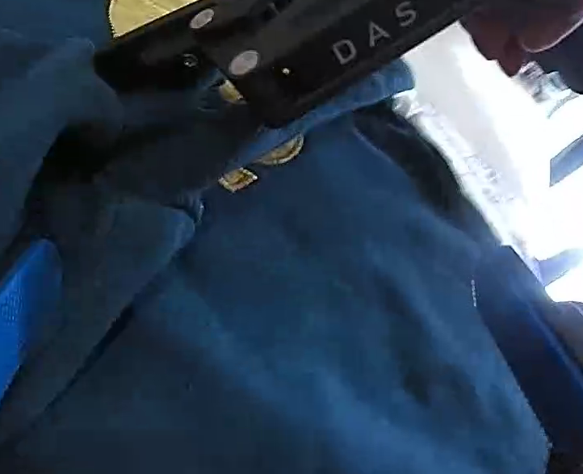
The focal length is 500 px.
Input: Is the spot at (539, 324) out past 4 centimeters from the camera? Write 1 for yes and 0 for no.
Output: 1
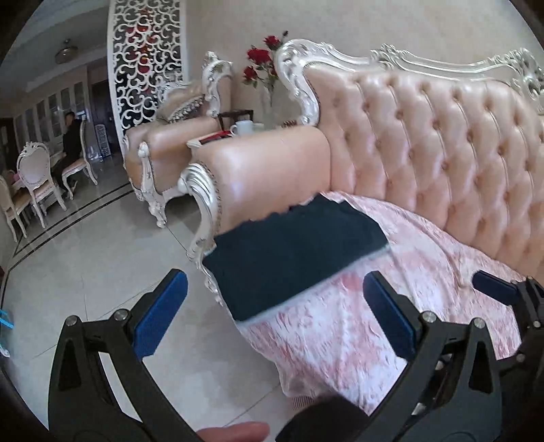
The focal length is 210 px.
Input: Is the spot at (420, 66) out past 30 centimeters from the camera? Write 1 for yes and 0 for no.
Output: 1
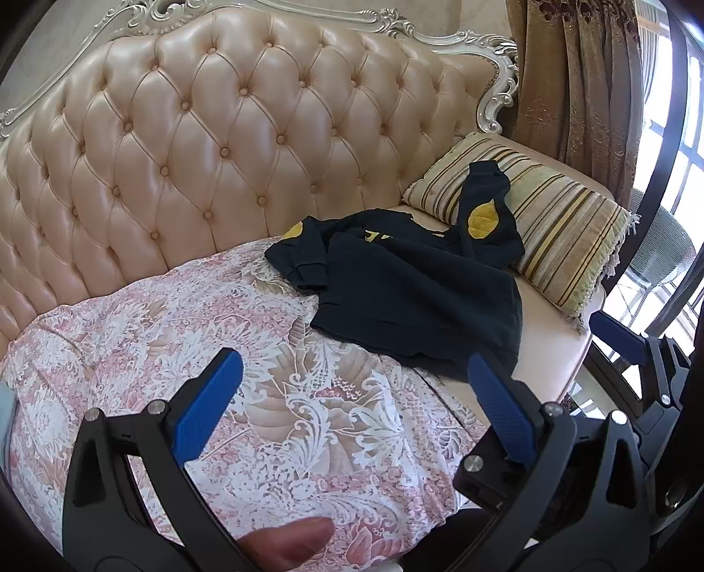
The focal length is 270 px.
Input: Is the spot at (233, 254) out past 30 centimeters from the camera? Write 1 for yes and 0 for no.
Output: 1
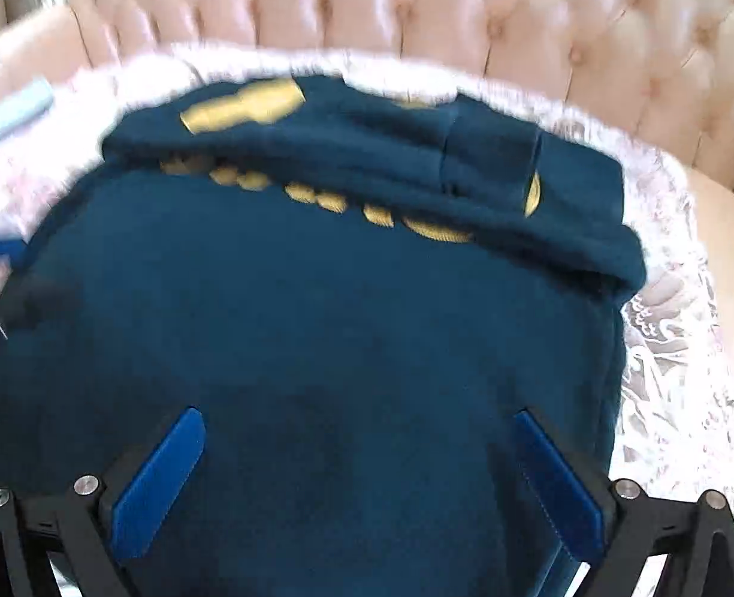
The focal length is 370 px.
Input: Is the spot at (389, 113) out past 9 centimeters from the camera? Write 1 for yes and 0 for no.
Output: 1
